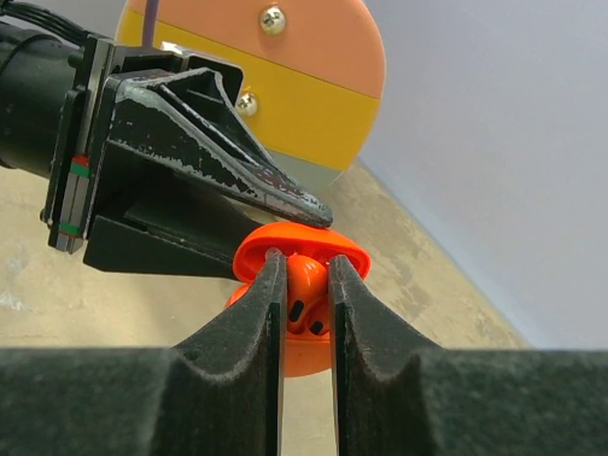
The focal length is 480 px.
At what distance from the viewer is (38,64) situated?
0.18m

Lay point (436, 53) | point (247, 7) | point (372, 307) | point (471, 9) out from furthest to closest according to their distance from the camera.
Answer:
1. point (436, 53)
2. point (471, 9)
3. point (247, 7)
4. point (372, 307)

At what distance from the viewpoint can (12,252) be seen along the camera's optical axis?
0.38m

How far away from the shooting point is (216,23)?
365 millimetres

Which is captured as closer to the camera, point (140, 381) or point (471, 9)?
point (140, 381)

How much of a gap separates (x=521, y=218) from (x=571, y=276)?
0.08 m

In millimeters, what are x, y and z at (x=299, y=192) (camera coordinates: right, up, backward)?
(-1, 13, -169)

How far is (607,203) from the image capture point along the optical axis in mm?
467

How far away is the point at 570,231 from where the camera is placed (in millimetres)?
500

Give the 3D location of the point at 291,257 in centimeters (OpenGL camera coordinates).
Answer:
(-0.4, -0.9, -15.2)

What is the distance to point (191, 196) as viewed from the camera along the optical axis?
17.4cm

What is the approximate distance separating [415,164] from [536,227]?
18.6 cm

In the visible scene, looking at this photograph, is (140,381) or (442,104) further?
(442,104)

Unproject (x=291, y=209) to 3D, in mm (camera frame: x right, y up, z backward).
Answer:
(-4, 6, -162)

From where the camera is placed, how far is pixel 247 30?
14.52 inches

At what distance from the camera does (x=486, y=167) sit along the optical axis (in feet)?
1.86

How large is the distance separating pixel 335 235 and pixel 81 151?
0.09 metres

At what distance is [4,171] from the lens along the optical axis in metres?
0.43

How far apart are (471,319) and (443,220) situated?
15.5 cm

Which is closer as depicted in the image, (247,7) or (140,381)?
(140,381)

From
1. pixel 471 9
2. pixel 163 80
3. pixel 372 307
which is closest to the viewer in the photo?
pixel 372 307

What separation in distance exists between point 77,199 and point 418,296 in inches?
16.21

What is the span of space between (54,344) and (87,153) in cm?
22.8
